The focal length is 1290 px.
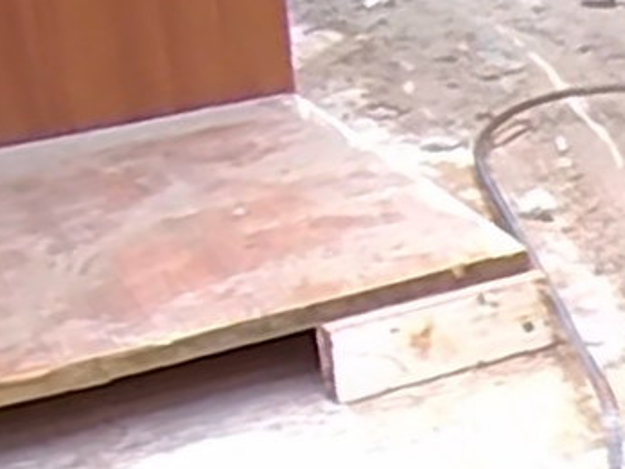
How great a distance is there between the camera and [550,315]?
3.338 ft

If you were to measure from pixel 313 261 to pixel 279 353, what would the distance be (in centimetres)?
10.0

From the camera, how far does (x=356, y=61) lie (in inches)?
79.15

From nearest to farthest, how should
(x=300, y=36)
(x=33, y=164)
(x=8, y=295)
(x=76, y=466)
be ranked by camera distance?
(x=76, y=466) < (x=8, y=295) < (x=33, y=164) < (x=300, y=36)

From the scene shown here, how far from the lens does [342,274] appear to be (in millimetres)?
1015

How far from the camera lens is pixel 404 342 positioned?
0.991 m

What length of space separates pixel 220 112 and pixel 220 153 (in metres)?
0.133

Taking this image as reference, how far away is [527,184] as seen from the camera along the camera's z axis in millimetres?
1377

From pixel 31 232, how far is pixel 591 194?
0.560m

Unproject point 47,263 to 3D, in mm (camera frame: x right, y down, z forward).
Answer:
(-222, 24, 1108)

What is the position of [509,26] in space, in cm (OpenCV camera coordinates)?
(32.7, -34.6, 213.4)

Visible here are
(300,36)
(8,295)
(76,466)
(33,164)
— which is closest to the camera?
(76,466)

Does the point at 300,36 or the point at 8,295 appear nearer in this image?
the point at 8,295

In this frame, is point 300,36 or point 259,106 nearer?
point 259,106

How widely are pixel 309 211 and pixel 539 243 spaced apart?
232 mm

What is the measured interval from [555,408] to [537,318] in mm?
99

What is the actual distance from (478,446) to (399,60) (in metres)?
1.126

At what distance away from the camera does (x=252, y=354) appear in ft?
3.188

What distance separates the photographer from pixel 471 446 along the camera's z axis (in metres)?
0.906

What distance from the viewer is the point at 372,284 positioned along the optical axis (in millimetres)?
1002

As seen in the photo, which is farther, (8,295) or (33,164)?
(33,164)

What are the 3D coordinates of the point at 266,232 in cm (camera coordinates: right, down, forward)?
(-3.9, -0.1, 112.0)

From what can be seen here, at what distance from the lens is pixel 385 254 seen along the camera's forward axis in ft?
3.409
